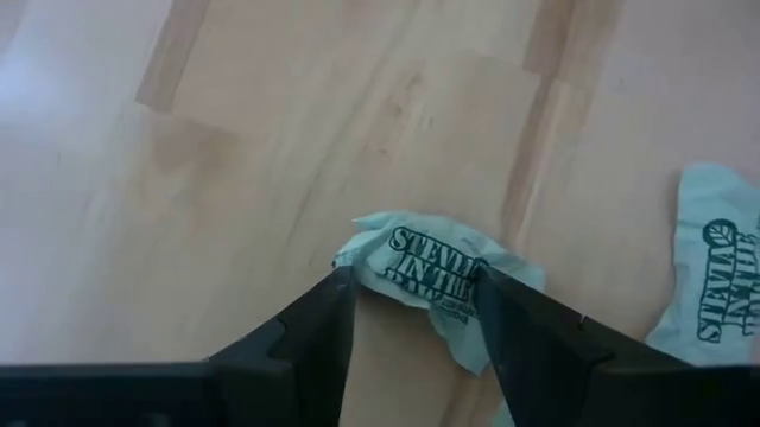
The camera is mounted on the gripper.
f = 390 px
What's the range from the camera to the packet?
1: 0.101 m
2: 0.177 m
1
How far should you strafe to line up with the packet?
0.003 m right
